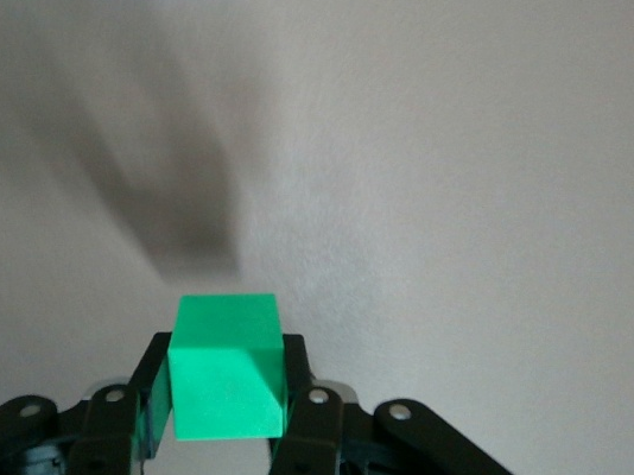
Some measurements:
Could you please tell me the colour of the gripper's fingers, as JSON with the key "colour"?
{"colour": "black"}

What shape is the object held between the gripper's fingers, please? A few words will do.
A cube-like block

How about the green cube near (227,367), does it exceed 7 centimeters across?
Nope

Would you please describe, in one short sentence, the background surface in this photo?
The background is a plain, light grey surface with a blurry shadow on it.

